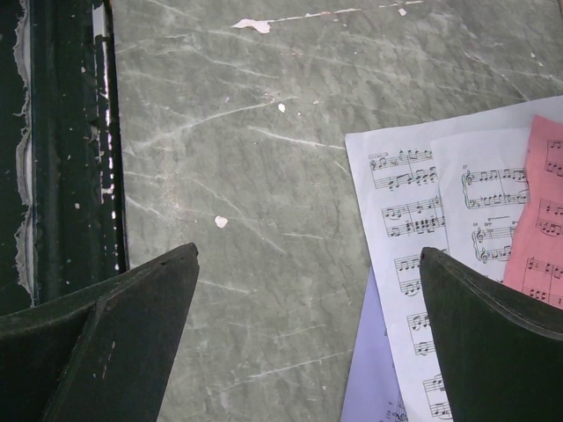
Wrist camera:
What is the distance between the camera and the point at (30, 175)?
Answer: 319 mm
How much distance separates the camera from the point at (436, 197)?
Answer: 290 mm
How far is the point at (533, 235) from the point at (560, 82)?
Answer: 146 mm
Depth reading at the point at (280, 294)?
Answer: 289 mm
